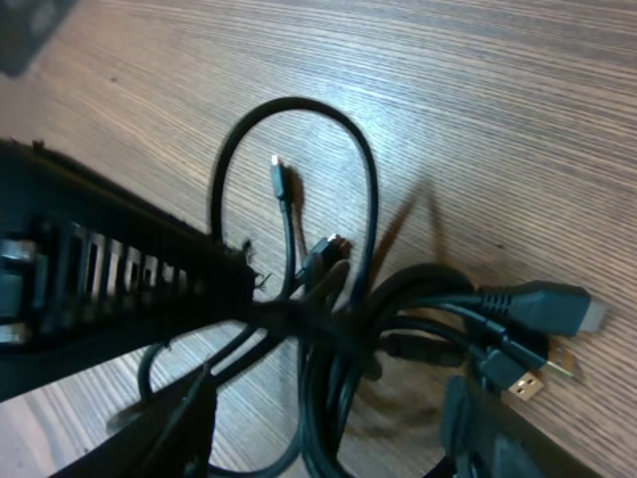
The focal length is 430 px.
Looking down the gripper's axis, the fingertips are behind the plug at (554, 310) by 0.073 m.
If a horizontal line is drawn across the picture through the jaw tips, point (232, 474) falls below it.
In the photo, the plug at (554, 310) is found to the right of the gripper.
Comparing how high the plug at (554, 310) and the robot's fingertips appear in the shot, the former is higher.
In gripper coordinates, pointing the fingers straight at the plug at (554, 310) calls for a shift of 0.087 m right and 0.026 m down.
